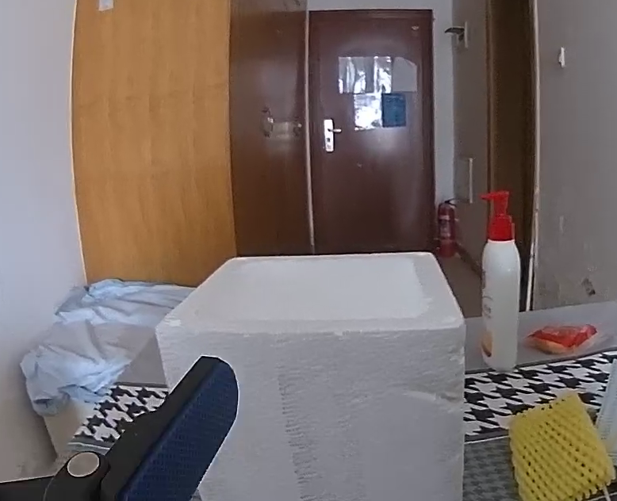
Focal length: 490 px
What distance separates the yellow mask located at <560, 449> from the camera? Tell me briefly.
0.30 meters.
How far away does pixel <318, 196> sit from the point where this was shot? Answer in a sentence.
Pixel <318, 196> sits about 3.99 meters away.
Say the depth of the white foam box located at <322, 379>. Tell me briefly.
Depth: 0.26 meters.
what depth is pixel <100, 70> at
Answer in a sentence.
That's 1.45 meters.
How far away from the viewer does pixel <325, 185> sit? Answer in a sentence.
I'd estimate 3.97 meters.
